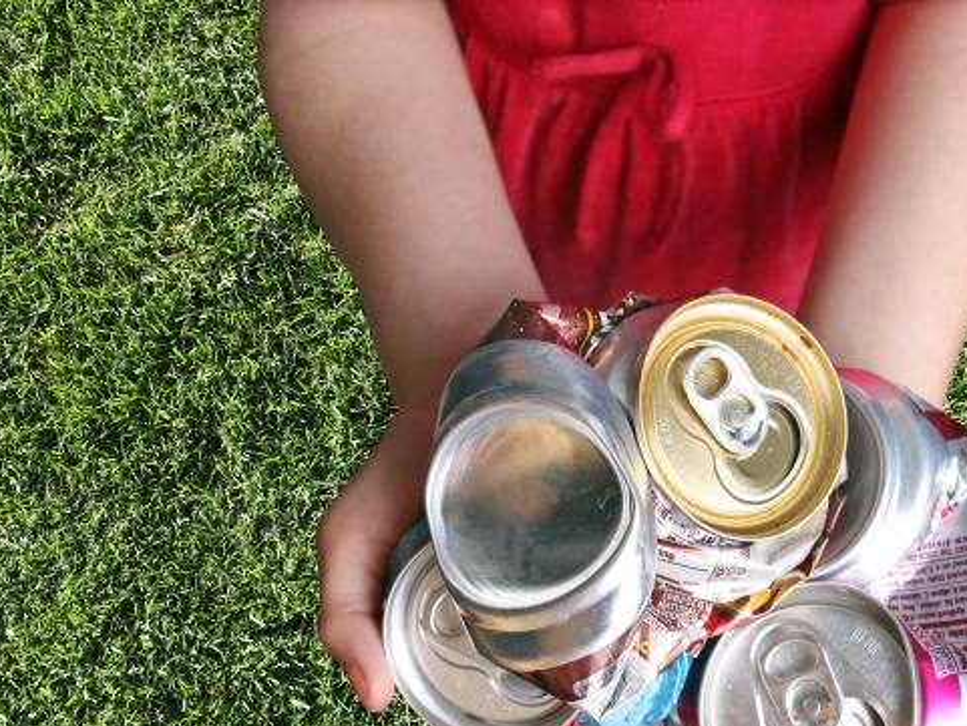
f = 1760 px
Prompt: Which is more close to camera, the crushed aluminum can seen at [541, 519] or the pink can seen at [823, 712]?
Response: the crushed aluminum can

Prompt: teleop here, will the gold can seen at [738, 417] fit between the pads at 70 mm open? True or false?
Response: true

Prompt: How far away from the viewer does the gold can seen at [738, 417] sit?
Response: 414 mm

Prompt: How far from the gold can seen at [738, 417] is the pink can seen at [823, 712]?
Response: 103 mm

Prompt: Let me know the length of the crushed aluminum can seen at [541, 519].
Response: 85 mm

